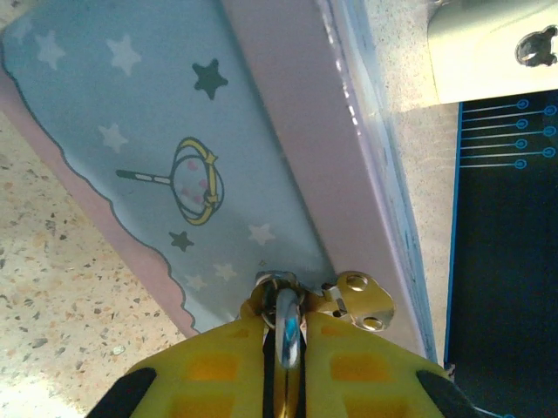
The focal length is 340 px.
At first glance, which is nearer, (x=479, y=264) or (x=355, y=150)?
(x=355, y=150)

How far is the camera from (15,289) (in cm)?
11.3

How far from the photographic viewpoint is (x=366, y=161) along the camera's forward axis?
58 mm

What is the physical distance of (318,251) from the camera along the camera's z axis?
0.07m

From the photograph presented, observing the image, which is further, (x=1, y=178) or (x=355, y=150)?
(x=1, y=178)

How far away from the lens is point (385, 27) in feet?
1.14

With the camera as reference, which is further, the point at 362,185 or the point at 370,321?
the point at 370,321

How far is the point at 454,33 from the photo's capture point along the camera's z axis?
0.43m

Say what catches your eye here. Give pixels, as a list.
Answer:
- tin (173, 130)

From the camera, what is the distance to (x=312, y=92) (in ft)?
0.18

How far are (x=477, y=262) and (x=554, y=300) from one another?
0.393 ft

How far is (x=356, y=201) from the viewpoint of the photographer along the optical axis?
2.51 inches

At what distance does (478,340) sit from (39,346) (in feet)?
2.19

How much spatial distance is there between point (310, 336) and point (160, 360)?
32 millimetres

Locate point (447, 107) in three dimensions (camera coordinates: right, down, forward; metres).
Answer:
(0.271, -0.162, 0.540)

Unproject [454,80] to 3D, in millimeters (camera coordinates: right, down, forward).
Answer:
(245, -179, 469)

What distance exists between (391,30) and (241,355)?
0.39 meters

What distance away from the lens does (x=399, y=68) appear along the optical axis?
37.8 cm
